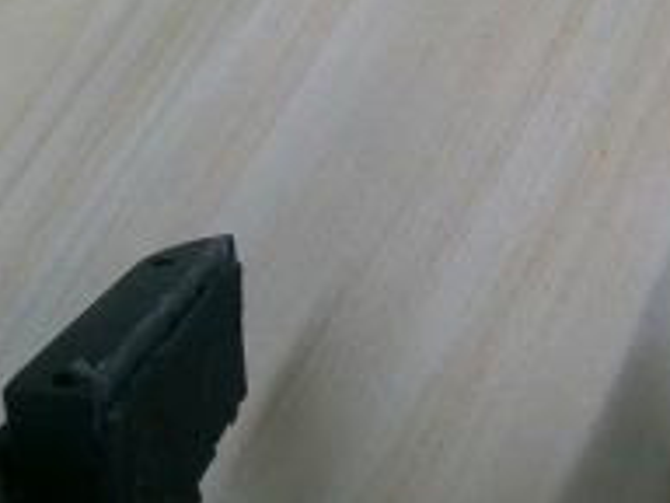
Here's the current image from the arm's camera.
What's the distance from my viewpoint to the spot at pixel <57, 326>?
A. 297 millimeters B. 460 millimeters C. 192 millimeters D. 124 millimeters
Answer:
D. 124 millimeters
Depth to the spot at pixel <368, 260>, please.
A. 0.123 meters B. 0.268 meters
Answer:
A. 0.123 meters
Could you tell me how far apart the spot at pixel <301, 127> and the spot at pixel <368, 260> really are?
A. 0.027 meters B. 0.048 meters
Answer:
A. 0.027 meters
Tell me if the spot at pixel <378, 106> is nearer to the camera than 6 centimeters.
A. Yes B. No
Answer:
B. No
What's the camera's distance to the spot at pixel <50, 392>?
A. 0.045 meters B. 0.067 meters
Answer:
B. 0.067 meters
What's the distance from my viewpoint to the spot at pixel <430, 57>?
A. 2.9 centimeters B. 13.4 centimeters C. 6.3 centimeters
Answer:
B. 13.4 centimeters
